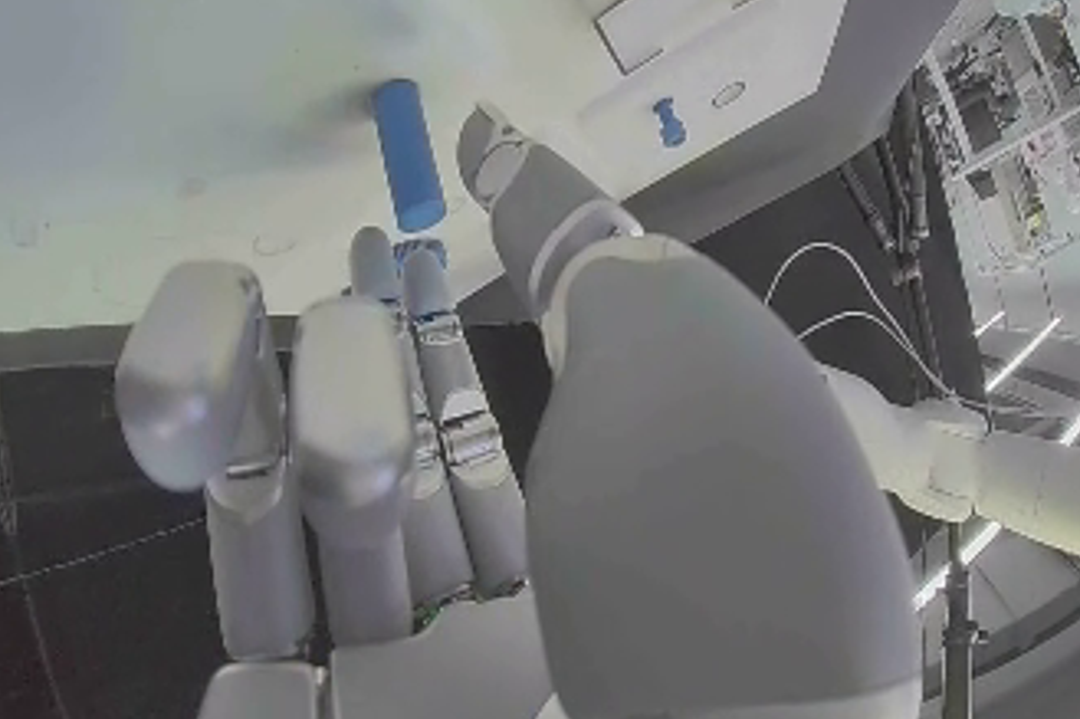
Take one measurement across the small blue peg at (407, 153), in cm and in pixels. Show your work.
Actual size ≈ 4.4 cm
Edge pixels: (391, 80), (425, 231)
Size in the image = √((425 - 391)² + (231 - 80)²) = 155 px
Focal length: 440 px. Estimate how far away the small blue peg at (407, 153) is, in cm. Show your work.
Depth = focal length · actual size / size in the image = 440 · 4.4 / 155 = 12.5 cm
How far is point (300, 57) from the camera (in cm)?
11.0
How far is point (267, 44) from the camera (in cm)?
10.0
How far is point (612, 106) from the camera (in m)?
0.213
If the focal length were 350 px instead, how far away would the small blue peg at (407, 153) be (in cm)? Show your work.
Depth = focal length · actual size / size in the image = 350 · 4.4 / 155 = 9.9 cm
